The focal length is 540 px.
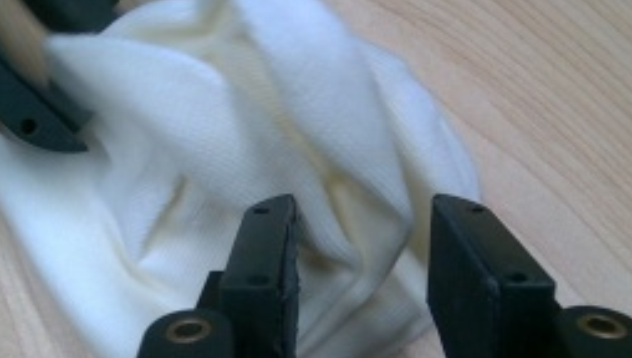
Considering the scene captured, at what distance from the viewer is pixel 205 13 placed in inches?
3.52

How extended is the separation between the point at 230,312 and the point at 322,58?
0.040 m

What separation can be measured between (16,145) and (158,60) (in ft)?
0.160

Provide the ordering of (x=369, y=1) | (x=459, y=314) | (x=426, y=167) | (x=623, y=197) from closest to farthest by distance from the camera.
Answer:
(x=459, y=314), (x=426, y=167), (x=623, y=197), (x=369, y=1)

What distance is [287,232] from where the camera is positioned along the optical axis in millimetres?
79

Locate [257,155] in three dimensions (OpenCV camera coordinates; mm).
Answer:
(-9, -4, 86)

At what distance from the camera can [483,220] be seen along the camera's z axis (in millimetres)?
83

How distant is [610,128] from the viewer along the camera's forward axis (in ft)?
0.491

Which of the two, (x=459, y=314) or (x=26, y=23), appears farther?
(x=26, y=23)

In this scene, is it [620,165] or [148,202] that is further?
[620,165]

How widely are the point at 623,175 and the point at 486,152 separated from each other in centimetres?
3.7

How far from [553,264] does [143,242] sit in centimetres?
9.7

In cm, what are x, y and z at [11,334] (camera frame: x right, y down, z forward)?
(-6.8, 3.5, 11.9)

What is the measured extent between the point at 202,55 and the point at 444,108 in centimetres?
8.2

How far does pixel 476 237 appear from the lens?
7.8cm

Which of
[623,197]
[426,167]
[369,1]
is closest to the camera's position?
[426,167]

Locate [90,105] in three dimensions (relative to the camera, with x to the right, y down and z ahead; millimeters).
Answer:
(-39, -13, 94)

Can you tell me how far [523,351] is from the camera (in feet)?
0.221

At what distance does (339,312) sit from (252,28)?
0.164ft

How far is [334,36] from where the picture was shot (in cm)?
8.5

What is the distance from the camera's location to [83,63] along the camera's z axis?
0.282 feet

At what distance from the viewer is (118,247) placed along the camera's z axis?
9.9 centimetres

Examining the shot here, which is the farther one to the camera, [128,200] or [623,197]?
[623,197]
